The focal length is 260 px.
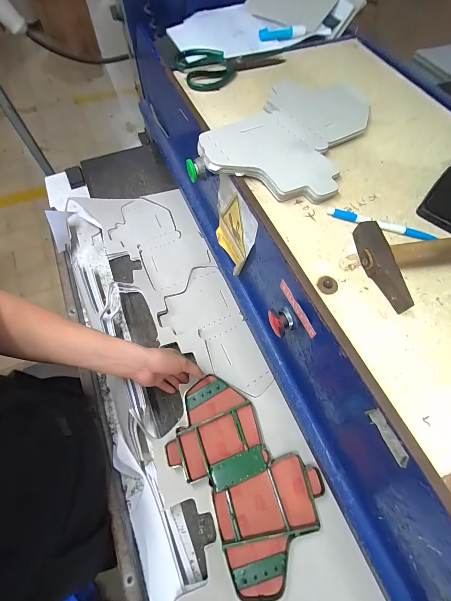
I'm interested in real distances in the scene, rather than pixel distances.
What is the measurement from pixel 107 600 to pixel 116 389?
0.98 m

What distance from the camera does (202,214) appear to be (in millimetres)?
598

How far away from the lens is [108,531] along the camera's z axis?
440 millimetres

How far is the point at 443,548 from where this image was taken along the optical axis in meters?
0.23

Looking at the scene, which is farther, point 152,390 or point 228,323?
point 228,323

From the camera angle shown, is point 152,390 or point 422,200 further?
point 152,390

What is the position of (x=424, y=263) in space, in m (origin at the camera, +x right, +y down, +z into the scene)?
(0.240, -0.044, 0.317)

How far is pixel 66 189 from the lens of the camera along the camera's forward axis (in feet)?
2.66

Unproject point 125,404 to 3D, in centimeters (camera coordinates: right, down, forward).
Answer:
(-20.9, 21.9, 55.0)

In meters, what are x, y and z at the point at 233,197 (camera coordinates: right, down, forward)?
(0.012, -0.156, 0.401)

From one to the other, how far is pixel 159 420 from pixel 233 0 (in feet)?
3.32

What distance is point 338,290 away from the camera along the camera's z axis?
1.003 ft

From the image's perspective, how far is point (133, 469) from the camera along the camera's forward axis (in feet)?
1.59

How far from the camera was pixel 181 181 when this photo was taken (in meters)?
0.66

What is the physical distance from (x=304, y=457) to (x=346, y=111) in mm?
604

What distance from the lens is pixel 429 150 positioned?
419mm

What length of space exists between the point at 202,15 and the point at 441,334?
2.873 feet

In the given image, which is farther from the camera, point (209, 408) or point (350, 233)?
point (209, 408)

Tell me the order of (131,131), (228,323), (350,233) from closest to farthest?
(350,233), (228,323), (131,131)

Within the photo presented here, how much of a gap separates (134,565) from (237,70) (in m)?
0.90

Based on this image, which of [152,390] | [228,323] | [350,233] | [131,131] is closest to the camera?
[350,233]

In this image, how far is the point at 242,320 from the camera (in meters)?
0.60

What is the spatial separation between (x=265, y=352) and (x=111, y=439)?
35.1cm
